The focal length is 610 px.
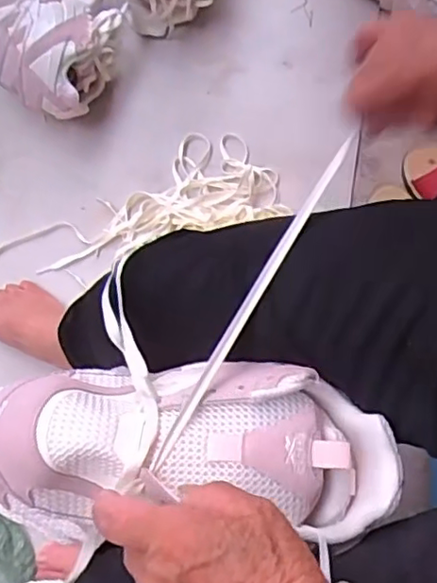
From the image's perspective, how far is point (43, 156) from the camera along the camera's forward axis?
0.85 m

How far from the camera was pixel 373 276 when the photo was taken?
37.3 cm

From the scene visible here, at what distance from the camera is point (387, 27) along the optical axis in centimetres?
39.3

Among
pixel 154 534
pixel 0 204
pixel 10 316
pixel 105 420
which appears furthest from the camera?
pixel 0 204

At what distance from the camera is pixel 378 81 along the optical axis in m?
0.38

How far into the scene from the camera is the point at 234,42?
2.852 feet

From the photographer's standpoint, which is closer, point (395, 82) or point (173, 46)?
point (395, 82)

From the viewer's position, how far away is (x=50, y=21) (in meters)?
0.76

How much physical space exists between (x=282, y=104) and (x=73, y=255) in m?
0.36

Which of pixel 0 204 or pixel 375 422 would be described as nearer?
pixel 375 422

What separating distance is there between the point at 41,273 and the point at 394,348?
1.851 ft

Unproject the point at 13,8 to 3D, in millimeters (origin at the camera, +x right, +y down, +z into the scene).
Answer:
(-260, -360, 764)

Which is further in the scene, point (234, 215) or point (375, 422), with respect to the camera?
point (234, 215)

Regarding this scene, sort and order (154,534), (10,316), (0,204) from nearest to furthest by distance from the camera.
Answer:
(154,534), (10,316), (0,204)

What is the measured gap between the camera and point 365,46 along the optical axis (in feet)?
1.35

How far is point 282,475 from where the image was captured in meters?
0.35

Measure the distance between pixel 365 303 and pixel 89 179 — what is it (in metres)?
0.57

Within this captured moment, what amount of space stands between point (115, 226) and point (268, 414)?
19.79 inches

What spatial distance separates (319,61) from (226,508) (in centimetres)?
72.3

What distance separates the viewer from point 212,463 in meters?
0.35

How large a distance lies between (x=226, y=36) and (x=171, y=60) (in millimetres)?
91

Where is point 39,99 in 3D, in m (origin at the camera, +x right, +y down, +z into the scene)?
(-0.236, -0.255, 0.801)

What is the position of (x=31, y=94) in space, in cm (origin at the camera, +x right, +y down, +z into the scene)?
(-24.5, -26.1, 79.6)
